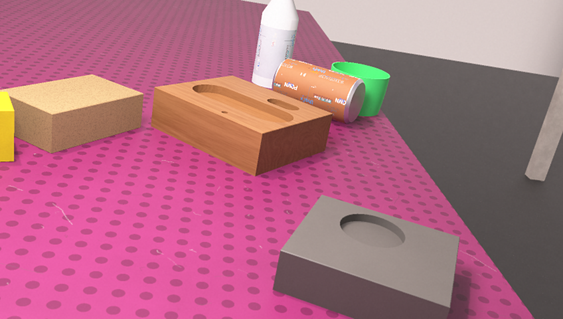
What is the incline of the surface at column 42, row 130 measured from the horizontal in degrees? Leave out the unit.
90

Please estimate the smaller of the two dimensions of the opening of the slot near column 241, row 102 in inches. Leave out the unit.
2.0

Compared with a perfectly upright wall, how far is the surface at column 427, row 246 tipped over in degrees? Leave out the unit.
90

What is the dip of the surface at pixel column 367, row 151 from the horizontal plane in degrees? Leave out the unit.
0

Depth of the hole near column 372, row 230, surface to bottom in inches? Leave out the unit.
0.3

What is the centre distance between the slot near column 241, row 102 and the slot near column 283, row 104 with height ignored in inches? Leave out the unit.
2.1

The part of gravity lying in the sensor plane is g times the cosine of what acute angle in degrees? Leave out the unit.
22

